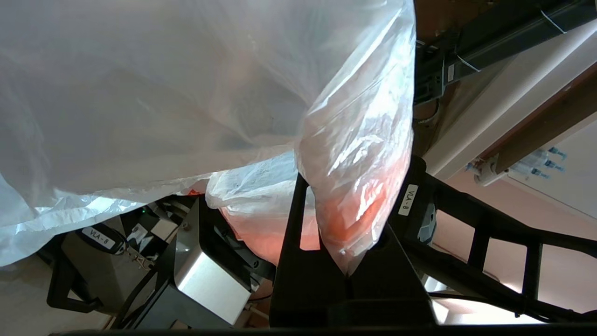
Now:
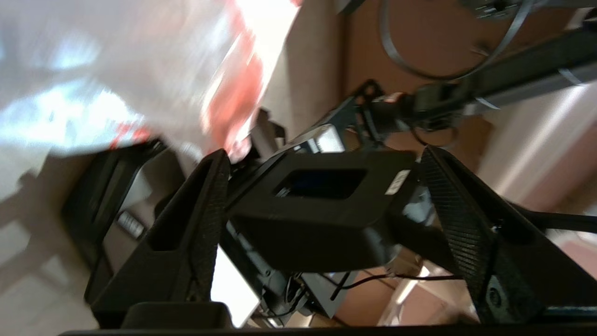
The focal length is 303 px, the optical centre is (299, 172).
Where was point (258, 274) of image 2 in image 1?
[245, 269]
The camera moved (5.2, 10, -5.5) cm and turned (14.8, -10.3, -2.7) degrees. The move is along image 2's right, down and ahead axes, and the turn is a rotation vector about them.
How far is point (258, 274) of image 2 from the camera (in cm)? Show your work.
In image 1: (245, 269)
Lens distortion: small
Without the rotation = (245, 269) rotated by (-14.8, 10.3, 2.7) degrees = (290, 361)
Disparity in y = 361 − 274 = 87 px
Pixels from centre = 361 − 172 = 189 px
Depth = (focal length × move down − pixels from centre × move ahead) / disparity = (303 × 10 − 189 × (-5.5)) / 87 = (3030 − (-1039.5)) / 87 = 4069.5 / 87 = 46.8 cm
